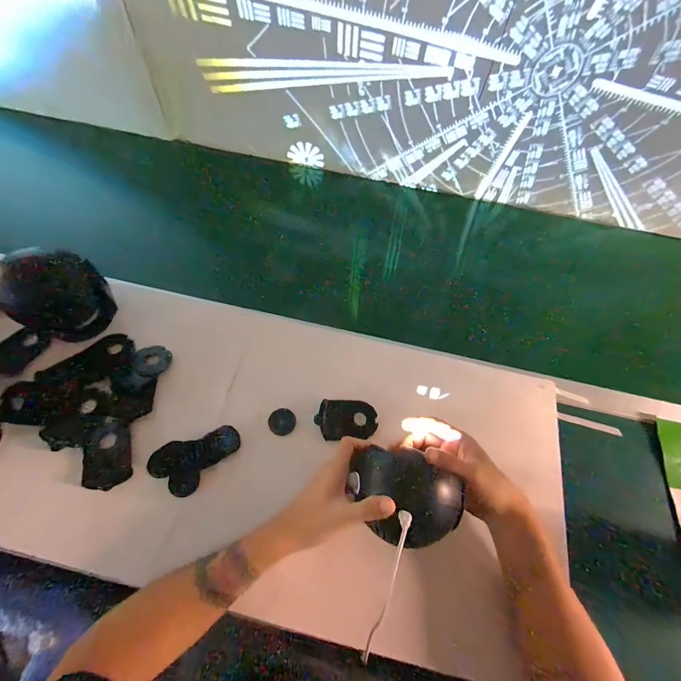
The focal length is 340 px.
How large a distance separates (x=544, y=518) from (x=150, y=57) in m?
1.090

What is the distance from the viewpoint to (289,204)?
34.47 inches

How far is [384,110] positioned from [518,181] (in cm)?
32.0

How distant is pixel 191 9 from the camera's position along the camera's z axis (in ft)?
2.010

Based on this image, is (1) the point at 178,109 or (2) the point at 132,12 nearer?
(2) the point at 132,12

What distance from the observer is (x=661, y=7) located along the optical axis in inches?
19.11

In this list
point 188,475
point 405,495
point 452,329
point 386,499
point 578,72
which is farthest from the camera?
point 452,329

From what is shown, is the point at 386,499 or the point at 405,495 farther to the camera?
the point at 405,495

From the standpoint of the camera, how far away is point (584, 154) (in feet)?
2.181

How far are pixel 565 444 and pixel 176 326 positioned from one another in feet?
2.423

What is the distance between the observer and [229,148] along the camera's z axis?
0.832m

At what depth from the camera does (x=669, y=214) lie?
73.0 cm

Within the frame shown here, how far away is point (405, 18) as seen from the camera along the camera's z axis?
1.825 ft

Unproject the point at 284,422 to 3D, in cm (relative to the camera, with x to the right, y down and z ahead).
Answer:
(-8.0, 11.9, 49.6)

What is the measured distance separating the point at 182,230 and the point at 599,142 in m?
0.939

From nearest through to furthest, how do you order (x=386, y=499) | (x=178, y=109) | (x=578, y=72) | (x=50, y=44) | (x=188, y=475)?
(x=386, y=499), (x=188, y=475), (x=578, y=72), (x=50, y=44), (x=178, y=109)

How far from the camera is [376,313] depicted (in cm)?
99.0

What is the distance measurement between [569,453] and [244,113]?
3.182 ft

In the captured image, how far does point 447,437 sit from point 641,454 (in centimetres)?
36.2

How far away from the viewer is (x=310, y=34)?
60.3 centimetres

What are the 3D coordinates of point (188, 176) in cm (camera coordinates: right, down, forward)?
(-37.9, -40.9, 86.1)

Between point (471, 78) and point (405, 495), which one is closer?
point (405, 495)

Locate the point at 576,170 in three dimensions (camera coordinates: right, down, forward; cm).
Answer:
(47.3, -34.1, 69.0)
